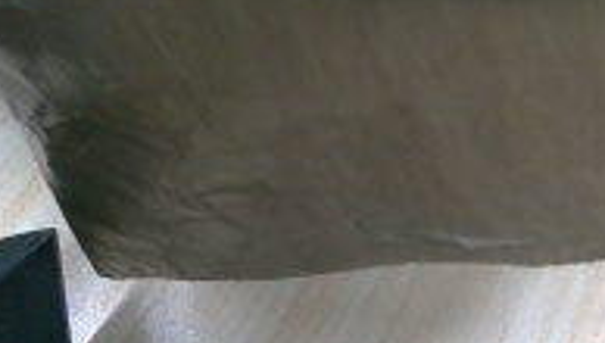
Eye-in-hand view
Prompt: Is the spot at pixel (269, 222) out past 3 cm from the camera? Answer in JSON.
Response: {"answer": true}

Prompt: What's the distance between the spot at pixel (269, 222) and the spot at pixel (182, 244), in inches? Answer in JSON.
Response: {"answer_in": 0.4}

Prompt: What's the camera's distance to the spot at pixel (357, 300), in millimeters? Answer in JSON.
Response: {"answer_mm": 101}

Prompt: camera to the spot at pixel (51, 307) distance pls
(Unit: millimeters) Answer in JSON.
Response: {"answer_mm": 80}

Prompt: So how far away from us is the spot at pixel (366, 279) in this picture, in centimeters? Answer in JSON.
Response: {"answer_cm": 10.2}

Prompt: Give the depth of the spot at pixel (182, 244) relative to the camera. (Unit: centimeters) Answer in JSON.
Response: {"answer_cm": 6.9}

